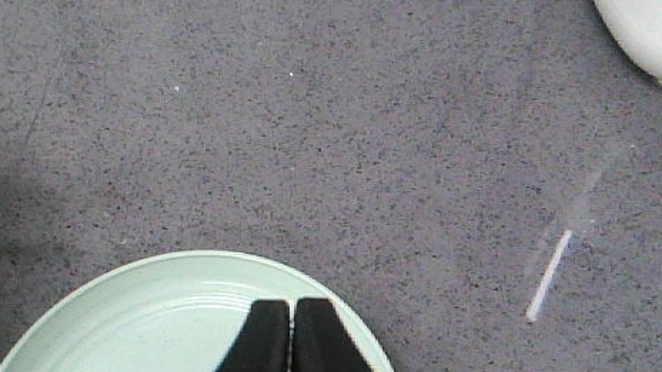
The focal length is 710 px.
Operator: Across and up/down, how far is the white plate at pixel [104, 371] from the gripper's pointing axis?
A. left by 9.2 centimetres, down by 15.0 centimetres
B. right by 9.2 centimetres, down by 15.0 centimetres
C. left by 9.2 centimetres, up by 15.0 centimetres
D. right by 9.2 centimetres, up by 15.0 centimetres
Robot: A. left by 9.2 centimetres, down by 15.0 centimetres
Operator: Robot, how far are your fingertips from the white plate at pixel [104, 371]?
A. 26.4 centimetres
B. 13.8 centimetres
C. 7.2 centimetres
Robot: A. 26.4 centimetres
